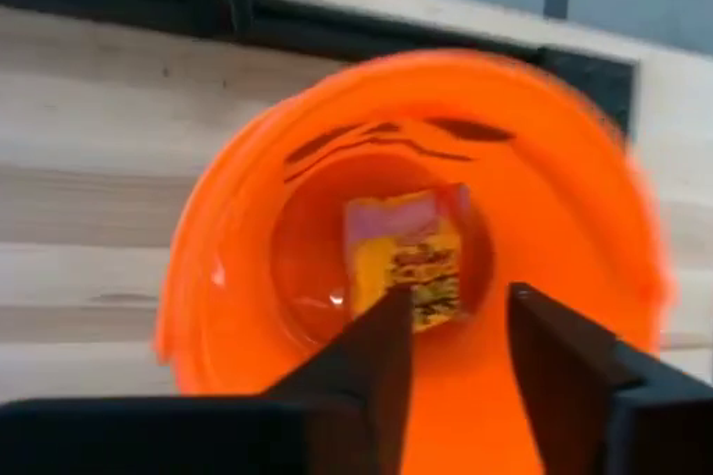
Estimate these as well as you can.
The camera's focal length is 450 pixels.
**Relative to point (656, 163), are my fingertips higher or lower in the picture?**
The fingertips are lower in the picture.

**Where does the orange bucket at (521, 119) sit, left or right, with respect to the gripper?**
The side of the gripper that the orange bucket is on is the right.

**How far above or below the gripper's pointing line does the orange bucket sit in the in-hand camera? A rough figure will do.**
On the wrist cam picture, the orange bucket is away from where the fingers aim, vertically, by 4 cm up.

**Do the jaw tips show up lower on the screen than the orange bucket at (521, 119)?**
Yes.

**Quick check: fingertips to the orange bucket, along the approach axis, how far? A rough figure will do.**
The remaining forward travel before the fingers are even with the orange bucket is 6 cm.

